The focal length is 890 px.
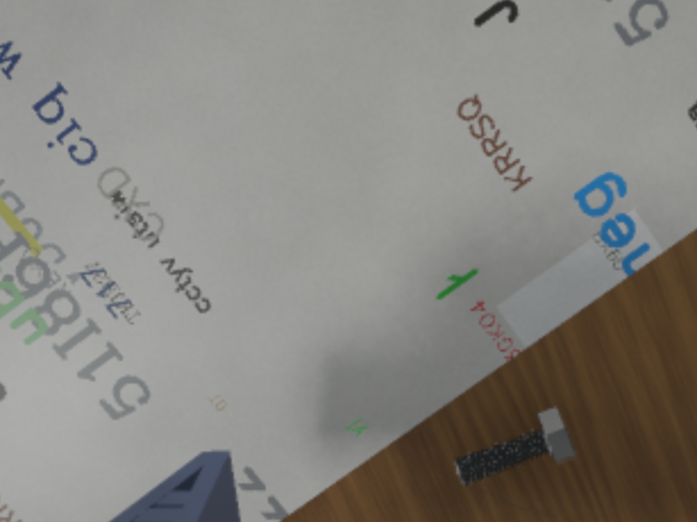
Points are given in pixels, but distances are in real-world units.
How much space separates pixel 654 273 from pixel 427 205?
0.145 ft

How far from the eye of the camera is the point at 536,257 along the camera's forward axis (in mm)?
162

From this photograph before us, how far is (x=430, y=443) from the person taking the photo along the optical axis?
0.169 metres

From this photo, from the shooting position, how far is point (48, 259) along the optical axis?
0.172 meters

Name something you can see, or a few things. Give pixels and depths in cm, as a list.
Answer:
- bolt (521, 450): 16.0 cm

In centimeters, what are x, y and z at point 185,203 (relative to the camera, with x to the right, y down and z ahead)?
(-2.9, -1.0, 16.7)

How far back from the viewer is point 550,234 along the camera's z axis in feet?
0.527

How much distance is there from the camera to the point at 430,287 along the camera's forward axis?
164 mm

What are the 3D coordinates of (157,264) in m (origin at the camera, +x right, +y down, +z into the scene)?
(-0.034, 0.001, 0.170)

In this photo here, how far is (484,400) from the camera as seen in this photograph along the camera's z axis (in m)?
0.166

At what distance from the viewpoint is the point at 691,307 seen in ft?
0.524

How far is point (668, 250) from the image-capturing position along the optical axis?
0.521 ft
